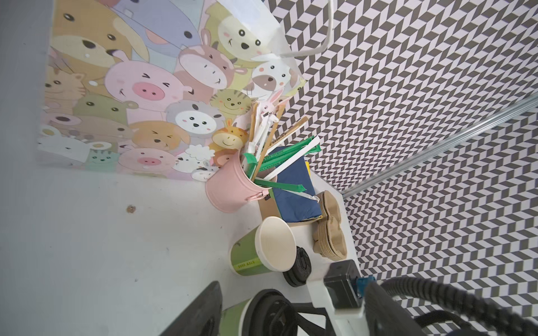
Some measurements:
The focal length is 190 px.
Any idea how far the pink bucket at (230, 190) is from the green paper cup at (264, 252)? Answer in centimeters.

Around 12.3 cm.

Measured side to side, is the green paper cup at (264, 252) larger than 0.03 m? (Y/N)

Y

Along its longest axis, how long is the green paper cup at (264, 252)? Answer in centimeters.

12.1 cm, roughly.

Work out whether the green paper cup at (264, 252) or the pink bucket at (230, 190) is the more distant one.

the pink bucket

